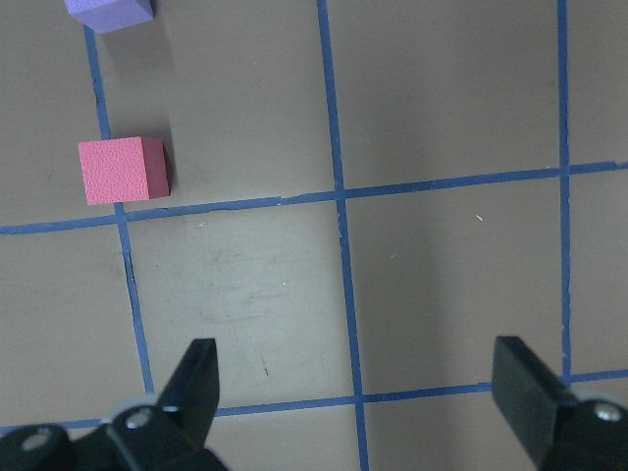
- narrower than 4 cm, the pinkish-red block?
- No.
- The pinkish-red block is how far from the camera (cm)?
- Approximately 43.1 cm.
